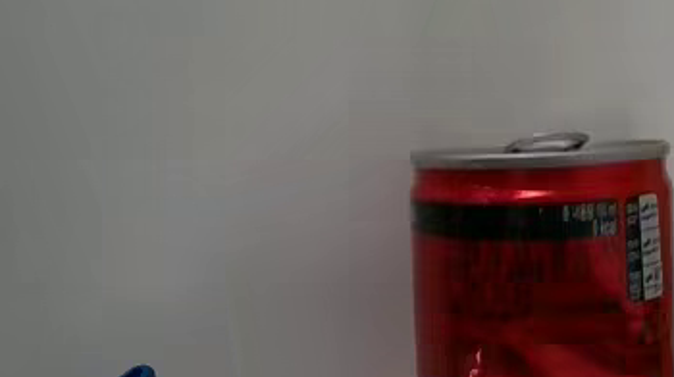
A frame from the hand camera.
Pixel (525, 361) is 51 mm above the table.
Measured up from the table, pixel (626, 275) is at 54 mm.
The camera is 176 mm above the table.
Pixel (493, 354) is 48 mm above the table.
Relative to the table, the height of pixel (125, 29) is 0 mm.
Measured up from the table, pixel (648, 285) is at 52 mm.
